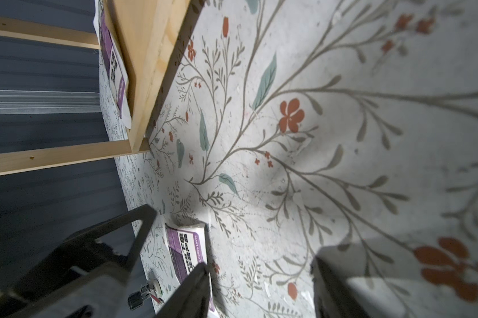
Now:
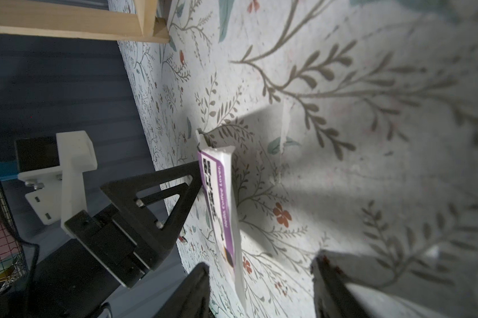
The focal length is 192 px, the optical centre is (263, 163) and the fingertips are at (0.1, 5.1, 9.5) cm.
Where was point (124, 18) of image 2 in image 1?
[120, 144]
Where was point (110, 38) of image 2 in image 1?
[109, 156]
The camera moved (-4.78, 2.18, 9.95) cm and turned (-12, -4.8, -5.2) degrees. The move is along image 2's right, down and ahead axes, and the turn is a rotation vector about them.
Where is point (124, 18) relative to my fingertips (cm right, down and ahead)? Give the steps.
Same point in image 1: (120, 144)
Lens distortion: small, but non-square pixels can throw off triangulation
Depth ≈ 17.4 cm
Right of the camera ≈ -12.6 cm
Down from the camera ≈ -12.3 cm
From the fingertips = (right, down, depth) - fingertips = (-12.6, -12.3, 17.4) - (0.1, 5.1, 9.5) = (-12.7, -17.4, 7.9) cm
If I closed now, would that point be between the fingertips? no
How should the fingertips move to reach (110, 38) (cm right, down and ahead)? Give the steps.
Same point in image 1: (109, 156)
Lens distortion: small, but non-square pixels can throw off triangulation
Depth ≈ 17.2 cm
Right of the camera ≈ -13.7 cm
Down from the camera ≈ -10.5 cm
From the fingertips = (right, down, depth) - fingertips = (-13.7, -10.5, 17.2) - (0.1, 5.1, 9.5) = (-13.8, -15.6, 7.7) cm
If I closed now, would that point be between the fingertips? no
